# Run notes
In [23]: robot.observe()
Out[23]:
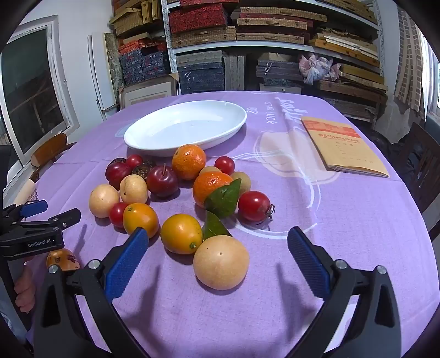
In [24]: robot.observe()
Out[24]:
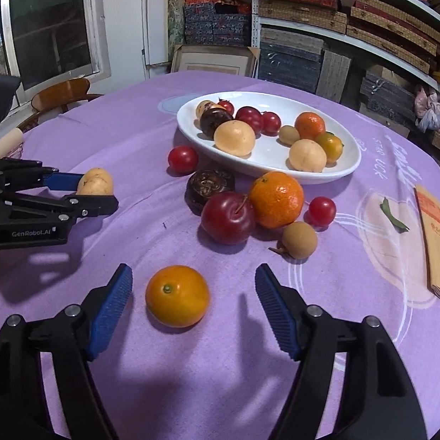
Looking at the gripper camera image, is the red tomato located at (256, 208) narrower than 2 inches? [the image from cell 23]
yes
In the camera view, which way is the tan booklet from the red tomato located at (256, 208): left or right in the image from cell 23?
right
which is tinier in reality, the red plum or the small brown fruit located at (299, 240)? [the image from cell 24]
the small brown fruit
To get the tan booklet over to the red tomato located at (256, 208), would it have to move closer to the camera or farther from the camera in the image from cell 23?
closer
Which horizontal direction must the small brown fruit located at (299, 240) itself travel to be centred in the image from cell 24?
left
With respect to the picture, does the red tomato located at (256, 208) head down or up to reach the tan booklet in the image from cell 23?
up
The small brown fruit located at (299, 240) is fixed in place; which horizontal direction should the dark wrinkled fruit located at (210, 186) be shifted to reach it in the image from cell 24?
right
